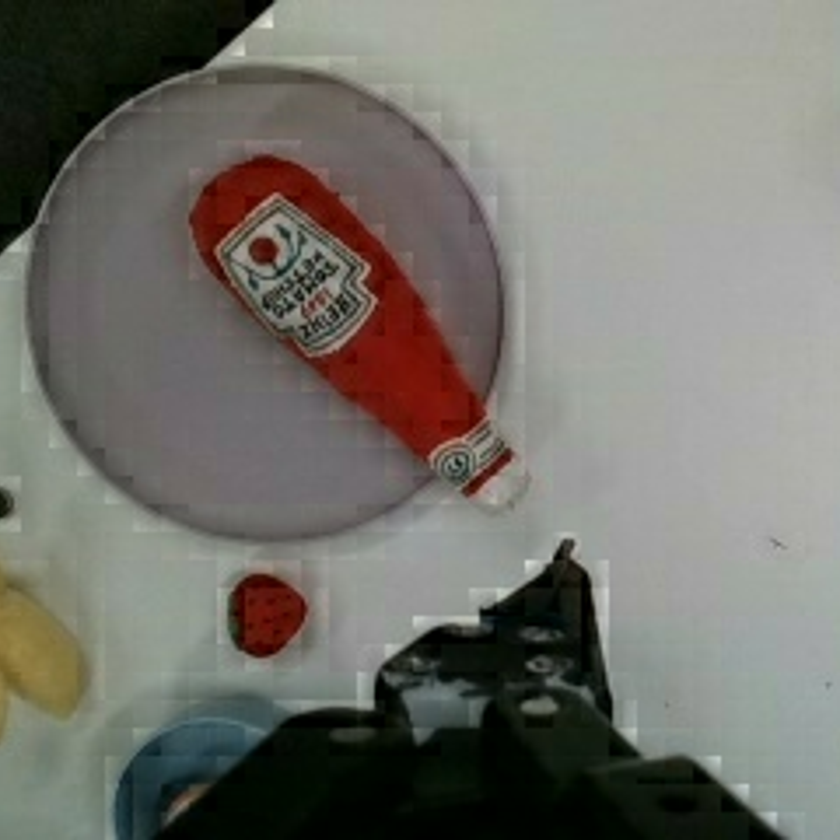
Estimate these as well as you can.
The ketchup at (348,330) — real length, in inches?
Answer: Tip to tip, the ketchup at (348,330) measures about 8.6 inches.
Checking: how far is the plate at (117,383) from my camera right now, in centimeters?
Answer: Measured from the camera, the plate at (117,383) is 56.2 centimeters away.
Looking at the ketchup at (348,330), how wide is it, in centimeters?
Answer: In reality, the ketchup at (348,330) is 6.1 centimeters wide.
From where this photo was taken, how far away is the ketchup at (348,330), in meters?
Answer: Looking through the camera, the ketchup at (348,330) is about 0.529 meters away.
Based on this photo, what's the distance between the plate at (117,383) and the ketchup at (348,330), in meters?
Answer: Measured point to point, the plate at (117,383) and the ketchup at (348,330) are 0.132 meters apart.
